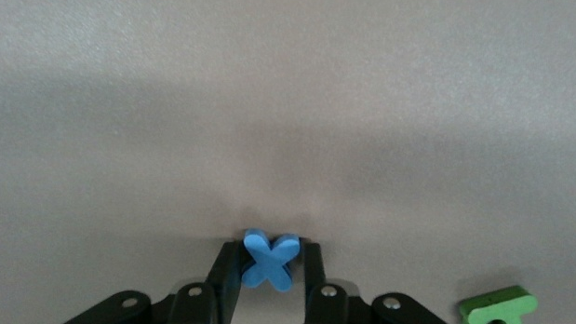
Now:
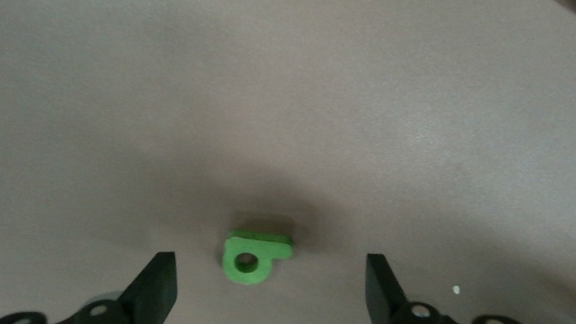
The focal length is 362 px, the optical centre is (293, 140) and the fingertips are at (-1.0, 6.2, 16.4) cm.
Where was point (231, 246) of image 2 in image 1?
[474, 320]
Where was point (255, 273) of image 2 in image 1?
out of view
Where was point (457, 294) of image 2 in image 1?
out of view
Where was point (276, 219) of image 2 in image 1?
[499, 273]
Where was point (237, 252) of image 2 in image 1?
[483, 323]
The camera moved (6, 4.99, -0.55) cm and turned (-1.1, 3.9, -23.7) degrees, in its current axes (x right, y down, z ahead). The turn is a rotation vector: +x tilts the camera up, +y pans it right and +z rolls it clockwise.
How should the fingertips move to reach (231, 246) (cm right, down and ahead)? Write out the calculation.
Match in image 1: (474, 320)
Lens distortion: small
With the camera's turn undone = (474, 320) rotated by (1.1, -3.9, 23.7) degrees = (361, 358)
Disparity in x = 361 − 231 = 130 px
Pixels from centre = 361 − 293 = 68 px
Depth = (focal length × move right − pixels from centre × move ahead) ÷ disparity = (362 × 6 − 68 × (-0.55)) ÷ 130 = (2172 − (-37.4)) ÷ 130 = 2209.4 ÷ 130 = 17.0 cm
Right of the camera = (x − centre x) × depth ÷ focal length = (231 − 293) × 17.0 ÷ 362 = -2.9 cm
Down from the camera = (y − centre y) × depth ÷ focal length = (246 − 140) × 17.0 ÷ 362 = 5.0 cm
Offset = (right, down, depth) − fingertips = (-2.9, 5.0, 17.0) − (-1.0, 6.2, 16.4) = (-1.9, -1.2, 0.6) cm
Would the fingertips close on that exact spot? maybe
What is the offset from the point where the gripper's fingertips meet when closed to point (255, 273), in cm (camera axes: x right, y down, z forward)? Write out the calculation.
Match in image 1: out of view, so can't triangulate
Estimated depth ≈ 17.0 cm
Right of the camera = (x − centre x) × depth ÷ focal length = (255 − 293) × 17.0 ÷ 362 = -1.8 cm
Down from the camera = (y − centre y) × depth ÷ focal length = (273 − 140) × 17.0 ÷ 362 = 6.2 cm
Offset = (right, down, depth) − fingertips = (-1.8, 6.2, 17.0) − (-1.0, 6.2, 16.4) = (-0.8, 0.0, 0.6) cm
Would the fingertips close on that exact spot? maybe
